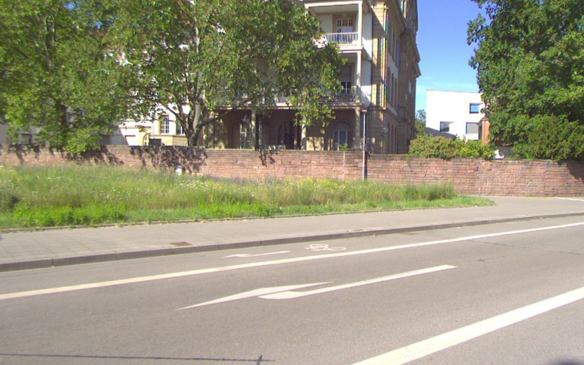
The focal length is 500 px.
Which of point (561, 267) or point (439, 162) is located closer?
point (561, 267)

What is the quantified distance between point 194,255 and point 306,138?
32.2 meters

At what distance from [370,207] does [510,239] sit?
5860mm

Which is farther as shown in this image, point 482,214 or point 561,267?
point 482,214

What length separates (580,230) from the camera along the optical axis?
13.9 metres

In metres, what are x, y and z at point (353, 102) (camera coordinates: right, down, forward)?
(4.85, -6.06, 39.41)

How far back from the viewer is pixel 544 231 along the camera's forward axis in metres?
13.5

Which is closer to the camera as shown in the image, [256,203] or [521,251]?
[521,251]

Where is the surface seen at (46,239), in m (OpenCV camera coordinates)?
(-4.59, 1.03, 9.64)

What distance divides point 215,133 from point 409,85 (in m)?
23.4

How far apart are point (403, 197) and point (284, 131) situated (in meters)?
25.1

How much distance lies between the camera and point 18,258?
803 centimetres

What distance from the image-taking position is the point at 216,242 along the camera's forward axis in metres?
10.1

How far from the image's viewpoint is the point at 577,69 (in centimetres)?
3163

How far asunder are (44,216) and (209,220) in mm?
3796

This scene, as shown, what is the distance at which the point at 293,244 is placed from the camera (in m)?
10.6

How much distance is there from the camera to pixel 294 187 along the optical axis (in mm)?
18144

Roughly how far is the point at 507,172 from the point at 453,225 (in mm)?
17614

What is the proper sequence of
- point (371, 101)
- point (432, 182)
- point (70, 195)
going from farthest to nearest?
point (371, 101) > point (432, 182) > point (70, 195)

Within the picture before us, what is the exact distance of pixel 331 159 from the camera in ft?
99.0

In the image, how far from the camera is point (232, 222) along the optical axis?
1277 centimetres

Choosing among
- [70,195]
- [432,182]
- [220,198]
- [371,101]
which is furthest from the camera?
[371,101]

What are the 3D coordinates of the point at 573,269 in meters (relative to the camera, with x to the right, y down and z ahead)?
(4.59, 1.36, 8.02)
